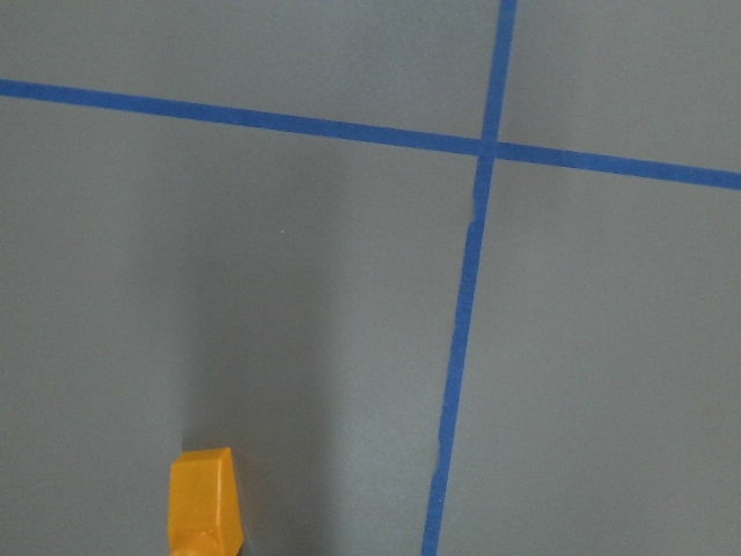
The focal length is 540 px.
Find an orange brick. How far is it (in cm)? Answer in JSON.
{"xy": [204, 500], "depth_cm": 31.1}
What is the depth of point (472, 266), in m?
0.33
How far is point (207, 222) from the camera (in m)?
0.33
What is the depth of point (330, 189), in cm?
32.7
